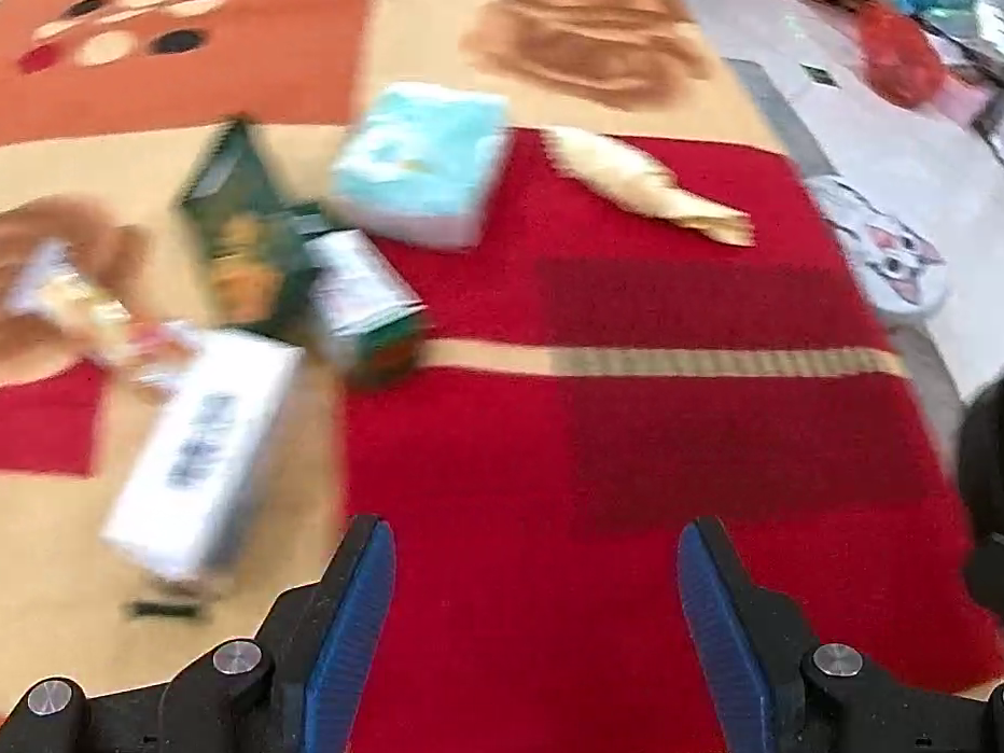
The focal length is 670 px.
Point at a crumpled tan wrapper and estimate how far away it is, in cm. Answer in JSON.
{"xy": [647, 183], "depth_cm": 26.8}
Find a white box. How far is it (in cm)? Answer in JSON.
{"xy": [206, 452], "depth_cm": 15.8}
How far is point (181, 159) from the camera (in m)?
0.257
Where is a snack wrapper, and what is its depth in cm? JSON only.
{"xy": [87, 312], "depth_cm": 18.8}
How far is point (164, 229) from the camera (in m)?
0.232
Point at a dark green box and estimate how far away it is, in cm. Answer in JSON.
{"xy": [243, 232], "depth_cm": 20.8}
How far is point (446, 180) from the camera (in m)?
0.230
